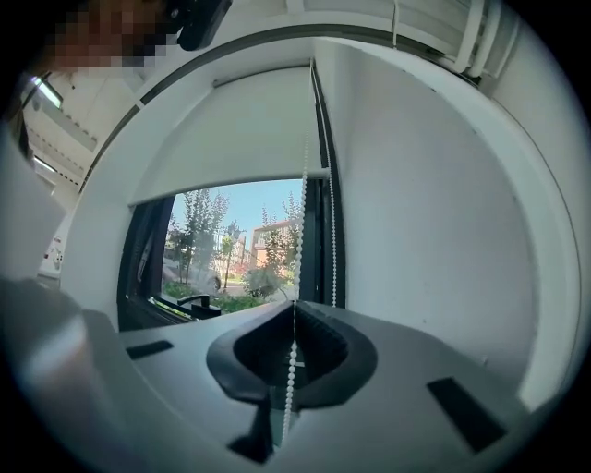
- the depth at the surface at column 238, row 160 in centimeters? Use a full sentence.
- The camera is separated from the surface at column 238, row 160 by 30.4 centimeters.
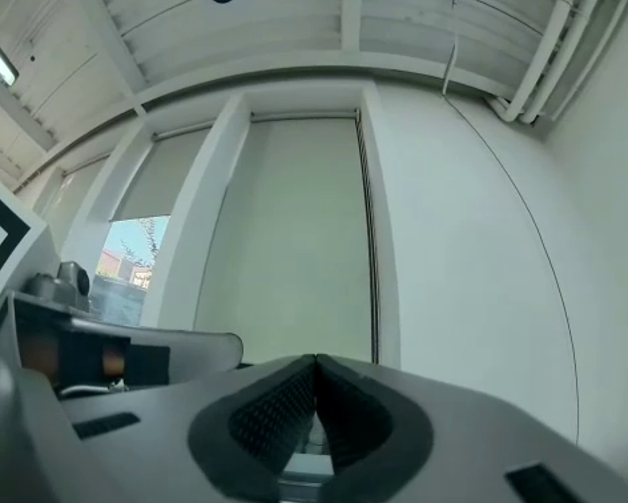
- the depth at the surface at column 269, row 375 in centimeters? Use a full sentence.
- The camera is separated from the surface at column 269, row 375 by 7.5 centimeters.
